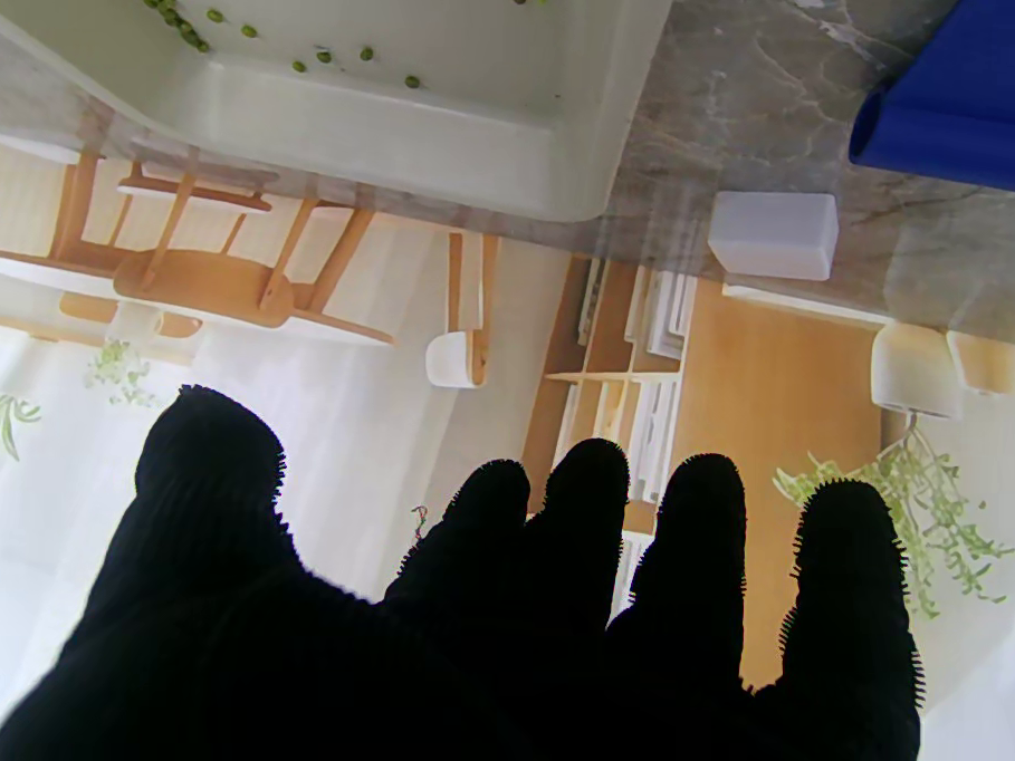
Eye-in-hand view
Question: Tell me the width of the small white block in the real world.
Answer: 2.5 inches

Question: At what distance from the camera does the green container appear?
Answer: 11.5 inches

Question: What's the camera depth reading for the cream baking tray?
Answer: 11.4 inches

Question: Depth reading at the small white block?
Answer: 12.2 inches

